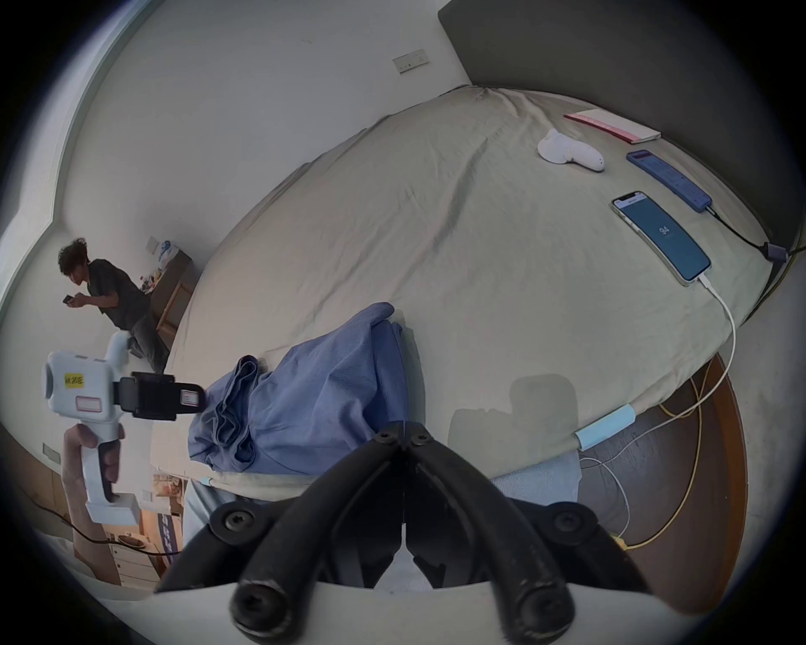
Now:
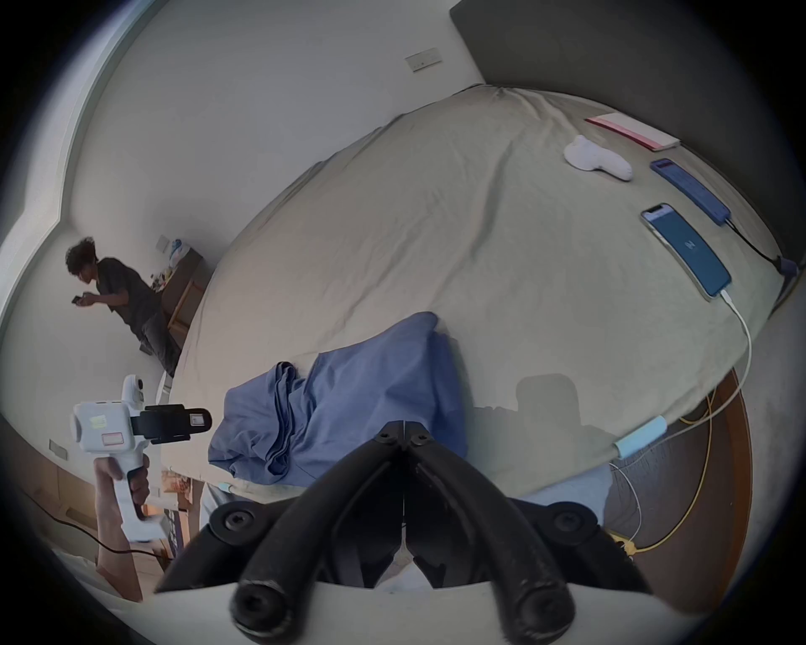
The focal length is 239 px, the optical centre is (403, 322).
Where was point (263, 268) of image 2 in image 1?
[246, 267]
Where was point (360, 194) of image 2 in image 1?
[339, 194]
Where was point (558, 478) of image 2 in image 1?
[512, 470]
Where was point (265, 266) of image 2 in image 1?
[249, 265]
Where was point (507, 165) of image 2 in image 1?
[479, 161]
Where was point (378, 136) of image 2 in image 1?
[363, 137]
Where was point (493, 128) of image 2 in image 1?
[470, 127]
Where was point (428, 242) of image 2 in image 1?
[395, 237]
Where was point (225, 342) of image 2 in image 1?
[209, 339]
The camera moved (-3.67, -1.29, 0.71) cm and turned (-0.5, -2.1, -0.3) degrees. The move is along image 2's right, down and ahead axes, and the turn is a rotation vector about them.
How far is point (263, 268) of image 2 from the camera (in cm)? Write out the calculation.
Match in image 1: (246, 267)
Lens distortion: too large to triangulate
Depth by eye ~ 66.0 cm
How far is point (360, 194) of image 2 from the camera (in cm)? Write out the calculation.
Match in image 1: (339, 194)
Lens distortion: too large to triangulate
Depth by eye ~ 56.7 cm
